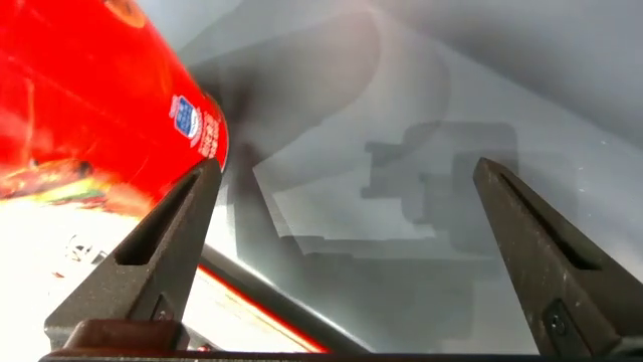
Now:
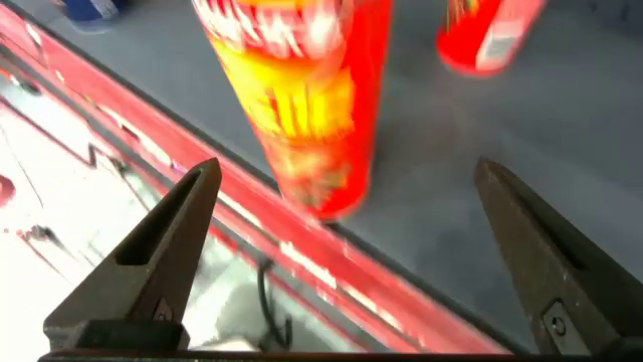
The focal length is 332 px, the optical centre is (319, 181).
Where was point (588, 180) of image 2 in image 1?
[522, 113]
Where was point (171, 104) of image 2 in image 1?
out of view
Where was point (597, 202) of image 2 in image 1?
[531, 148]
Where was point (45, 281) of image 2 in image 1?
out of view
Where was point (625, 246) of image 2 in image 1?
[561, 214]
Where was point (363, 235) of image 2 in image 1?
hidden
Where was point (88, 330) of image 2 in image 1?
on the gripper
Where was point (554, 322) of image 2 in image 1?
on the gripper
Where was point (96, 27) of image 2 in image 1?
out of view
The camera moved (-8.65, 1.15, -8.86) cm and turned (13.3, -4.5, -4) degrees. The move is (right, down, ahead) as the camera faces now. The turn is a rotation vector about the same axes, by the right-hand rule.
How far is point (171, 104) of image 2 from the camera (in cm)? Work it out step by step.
Match in image 1: out of view, so can't triangulate
Depth by eye ≈ 29.8 cm
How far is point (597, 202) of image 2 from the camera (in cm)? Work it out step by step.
Match in image 1: (531, 148)
Lens distortion: small
Without the rotation = (531, 148) rotated by (-13.3, 4.5, 4) degrees = (571, 243)
Shift in y = 243 - 202 = 41 px
Pixels from centre = 243 - 181 = 62 px
Depth = (focal length * move down - pixels from centre * move ahead) / shift = (332 * 1.15 - 62 * (-8.86)) / 41 = (381.8 - (-549.32)) / 41 = 931.12 / 41 = 22.7 cm
